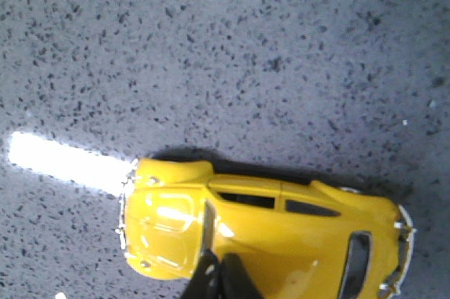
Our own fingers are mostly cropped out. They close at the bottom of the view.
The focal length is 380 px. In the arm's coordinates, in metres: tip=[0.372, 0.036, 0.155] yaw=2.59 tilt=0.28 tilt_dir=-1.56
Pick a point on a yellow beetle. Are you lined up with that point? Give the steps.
Yellow beetle: pixel (267, 244)
Where the gripper would land: (240, 239)
Error right in the picture: about 0.013 m
Error up in the picture: about 0.010 m
Picture right, in the arm's axes = (cos(yaw), sin(yaw)) = (cos(2.59), sin(2.59)) = (-0.852, 0.524)
Picture up, in the arm's axes = (-sin(yaw), cos(yaw)) = (-0.524, -0.852)
Move = error right * picture right + error up * picture up = 0.013 * (-0.852, 0.524) + 0.010 * (-0.524, -0.852) = (-0.016, -0.002) m
New position = tip + move = (0.372, 0.036) + (-0.016, -0.002) = (0.356, 0.034) m
Length of the move = sqrt((-0.016)^2 + (-0.002)^2) = 0.016 m
Lined up (within 0.02 m)? 0.016 < 0.02, so yes
